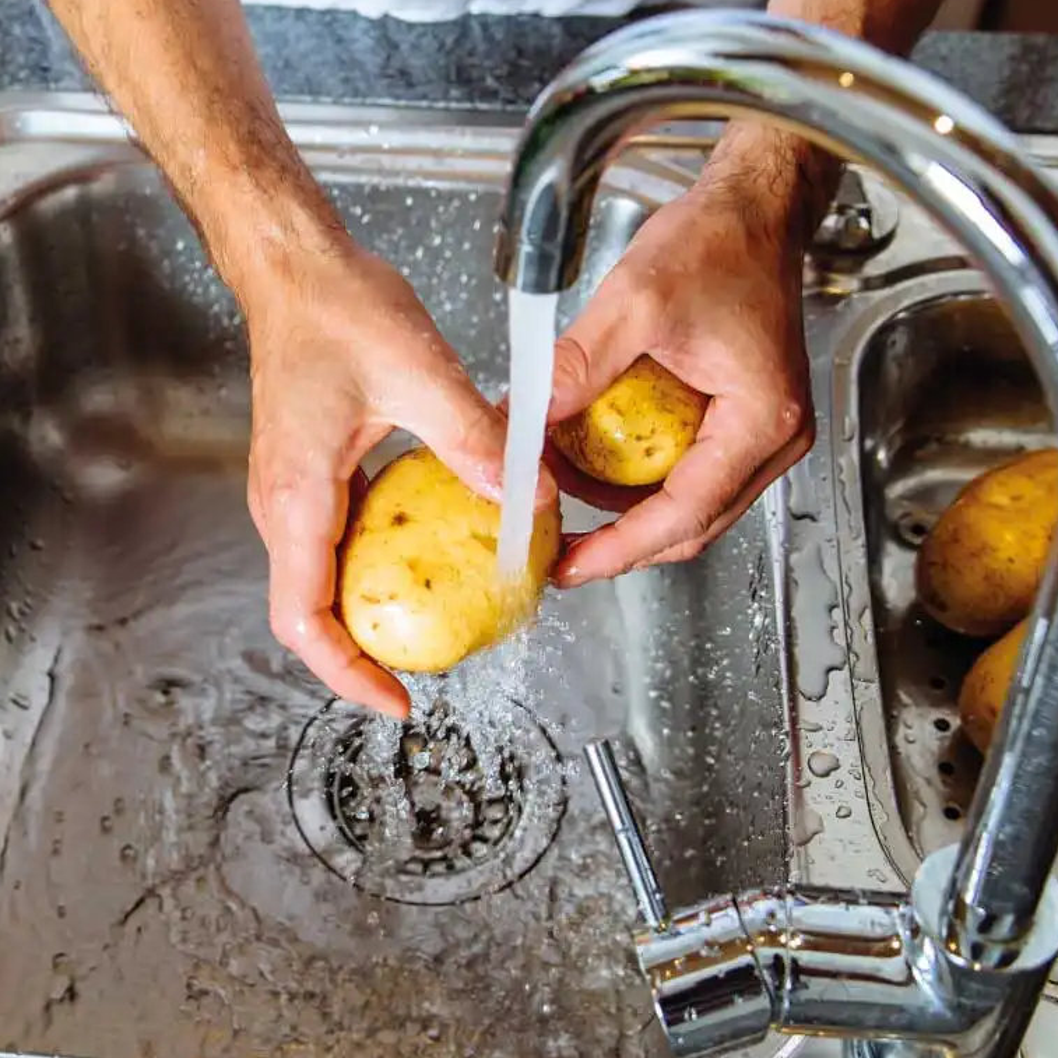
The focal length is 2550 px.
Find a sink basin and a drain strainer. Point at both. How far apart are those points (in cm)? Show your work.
Sink basin: at (199, 754), depth ≈ 105.7 cm
Drain strainer: at (426, 801), depth ≈ 104.3 cm
Gap across the image ≈ 9.6 cm
Depth gap = 105.7 − 104.3 = 1.4 cm
Total distance = √(gap across the image² + depth gap²) = √(9.6² + 1.4²) = 9.7 cm
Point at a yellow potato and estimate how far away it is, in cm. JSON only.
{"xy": [433, 569], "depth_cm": 87.6}
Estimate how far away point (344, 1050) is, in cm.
95.6
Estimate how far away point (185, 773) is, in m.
1.050
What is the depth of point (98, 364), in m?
1.174
